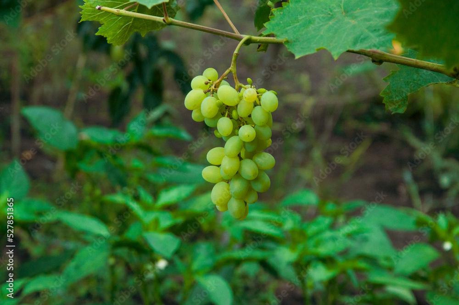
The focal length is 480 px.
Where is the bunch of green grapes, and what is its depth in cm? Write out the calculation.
Location: (238, 138)
Endpoints: (214, 69), (245, 217)
Apparent size = sqrt((245 - 214)**2 + (217 - 69)**2) = 151 px
Physical size ~ 17.1 cm
Depth = focal length * physical size / apparent size = 480 * 17.1 / 151 = 54.4 cm
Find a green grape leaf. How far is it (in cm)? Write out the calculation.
Location: (408, 84)
Endpoints: (382, 102), (434, 61)
Apparent size = sqrt((434 - 382)**2 + (102 - 61)**2) = 66 px
Physical size ~ 7.4 cm
Depth = focal length * physical size / apparent size = 480 * 7.4 / 66 = 53.8 cm
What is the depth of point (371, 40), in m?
0.46
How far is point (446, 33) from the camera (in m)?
0.41
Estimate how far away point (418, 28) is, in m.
0.41
